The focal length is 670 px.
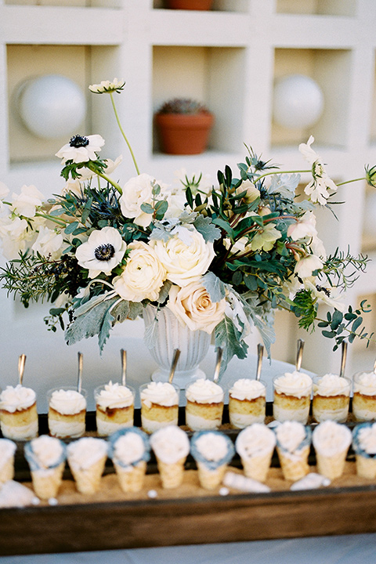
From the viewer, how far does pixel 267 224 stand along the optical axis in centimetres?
110

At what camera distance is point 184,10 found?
6.86 ft

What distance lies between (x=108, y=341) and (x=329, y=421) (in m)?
0.84

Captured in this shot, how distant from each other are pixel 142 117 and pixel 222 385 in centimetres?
99

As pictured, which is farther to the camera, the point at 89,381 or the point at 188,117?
the point at 188,117

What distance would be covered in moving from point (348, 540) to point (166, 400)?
34cm

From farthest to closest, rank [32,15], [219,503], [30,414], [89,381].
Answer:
[32,15]
[89,381]
[30,414]
[219,503]

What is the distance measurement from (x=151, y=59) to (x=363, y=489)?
161 centimetres

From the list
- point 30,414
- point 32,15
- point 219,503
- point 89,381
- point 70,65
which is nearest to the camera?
point 219,503

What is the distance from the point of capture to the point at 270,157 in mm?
2318

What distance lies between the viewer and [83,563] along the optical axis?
0.87 meters

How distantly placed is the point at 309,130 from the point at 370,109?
0.25m

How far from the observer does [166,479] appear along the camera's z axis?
880 millimetres

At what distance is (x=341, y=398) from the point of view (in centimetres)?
114

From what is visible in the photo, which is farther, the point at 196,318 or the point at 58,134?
the point at 58,134

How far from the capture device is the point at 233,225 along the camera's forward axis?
118 centimetres

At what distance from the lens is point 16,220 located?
121 centimetres

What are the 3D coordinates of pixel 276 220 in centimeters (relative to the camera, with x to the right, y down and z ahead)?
(15, -11, 116)

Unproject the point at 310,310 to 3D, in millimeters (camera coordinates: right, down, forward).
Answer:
(225, 52, 1221)

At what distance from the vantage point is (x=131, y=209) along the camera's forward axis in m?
1.12

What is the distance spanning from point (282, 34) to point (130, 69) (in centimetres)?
57

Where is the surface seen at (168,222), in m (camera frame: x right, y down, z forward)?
(-0.03, -0.10, 1.13)

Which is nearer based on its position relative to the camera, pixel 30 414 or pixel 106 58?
pixel 30 414
